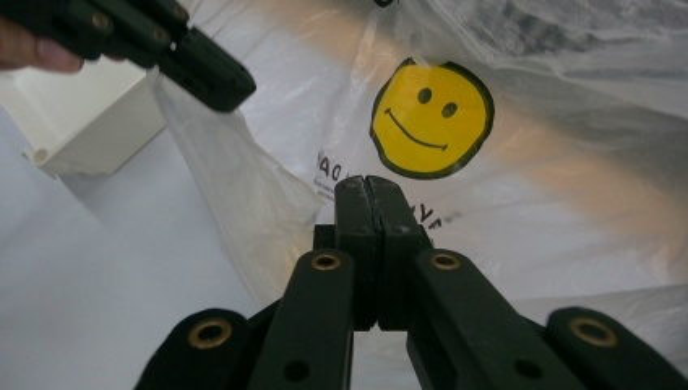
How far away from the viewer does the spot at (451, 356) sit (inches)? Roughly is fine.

~2 in.

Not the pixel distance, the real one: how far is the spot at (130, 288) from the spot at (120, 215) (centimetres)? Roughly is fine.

~9 cm.

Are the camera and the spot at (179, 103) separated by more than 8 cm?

Yes.

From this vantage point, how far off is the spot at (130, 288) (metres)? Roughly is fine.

~0.37 m.

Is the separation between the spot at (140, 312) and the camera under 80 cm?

Yes.

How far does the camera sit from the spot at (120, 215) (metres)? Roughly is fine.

~0.40 m.

